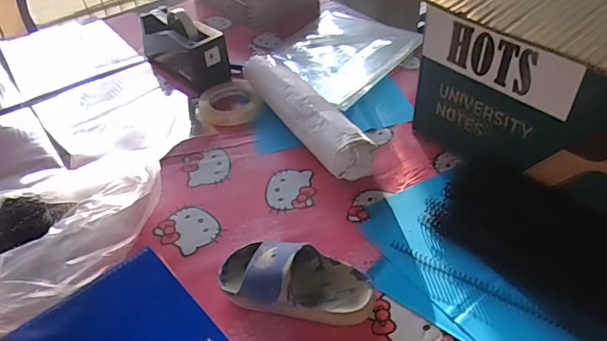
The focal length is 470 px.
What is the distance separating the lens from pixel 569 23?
0.395m

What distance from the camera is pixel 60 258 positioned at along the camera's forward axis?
0.563 meters

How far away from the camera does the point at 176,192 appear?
69.4cm

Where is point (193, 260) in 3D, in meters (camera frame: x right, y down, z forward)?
(-0.139, 0.114, 0.602)

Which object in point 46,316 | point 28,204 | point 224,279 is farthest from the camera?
point 28,204

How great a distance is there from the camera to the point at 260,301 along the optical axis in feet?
1.714

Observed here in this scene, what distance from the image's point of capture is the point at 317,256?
0.570m

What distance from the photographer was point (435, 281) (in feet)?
1.822

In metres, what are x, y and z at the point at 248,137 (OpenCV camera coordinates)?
(-0.090, -0.054, 0.785)

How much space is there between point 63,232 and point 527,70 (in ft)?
1.838

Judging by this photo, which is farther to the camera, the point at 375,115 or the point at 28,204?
the point at 375,115

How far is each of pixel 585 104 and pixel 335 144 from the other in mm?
301

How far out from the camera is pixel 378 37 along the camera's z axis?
1024 millimetres

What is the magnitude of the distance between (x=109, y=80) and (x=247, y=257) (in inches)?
23.69

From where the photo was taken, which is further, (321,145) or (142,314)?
(321,145)

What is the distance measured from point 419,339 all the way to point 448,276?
8.9cm

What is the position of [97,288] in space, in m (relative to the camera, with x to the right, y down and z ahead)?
(-0.223, 0.128, 0.516)

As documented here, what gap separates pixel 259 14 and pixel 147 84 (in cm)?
40.4

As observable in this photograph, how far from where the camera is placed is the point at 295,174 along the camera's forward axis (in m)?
0.710

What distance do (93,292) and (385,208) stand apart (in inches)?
14.82

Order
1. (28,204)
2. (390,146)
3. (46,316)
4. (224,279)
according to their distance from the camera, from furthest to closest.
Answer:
1. (390,146)
2. (28,204)
3. (224,279)
4. (46,316)

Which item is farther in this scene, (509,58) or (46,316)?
(509,58)

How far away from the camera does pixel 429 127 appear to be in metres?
0.726
